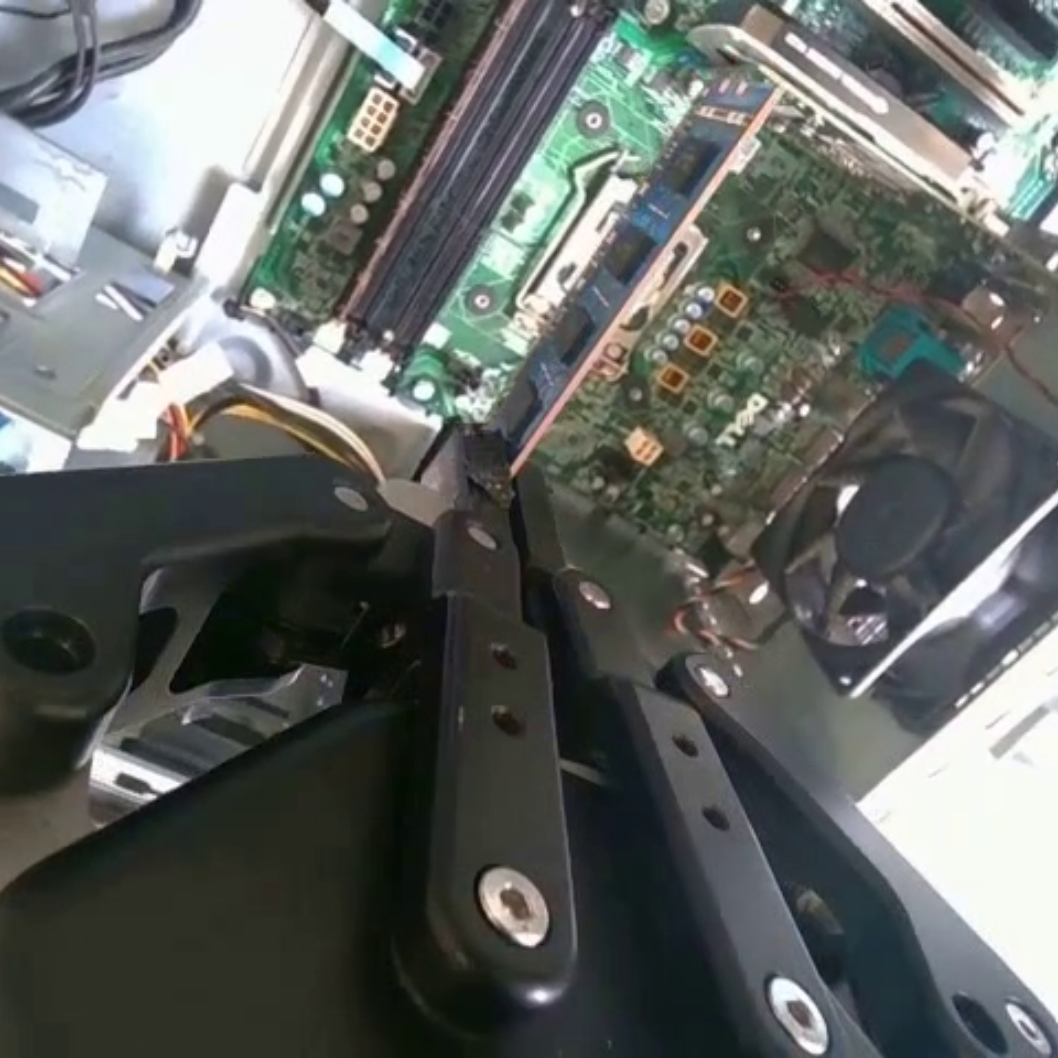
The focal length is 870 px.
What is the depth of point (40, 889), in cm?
5.5
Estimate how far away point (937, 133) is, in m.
0.25
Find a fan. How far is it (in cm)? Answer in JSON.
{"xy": [948, 527], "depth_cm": 25.8}
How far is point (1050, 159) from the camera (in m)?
0.32
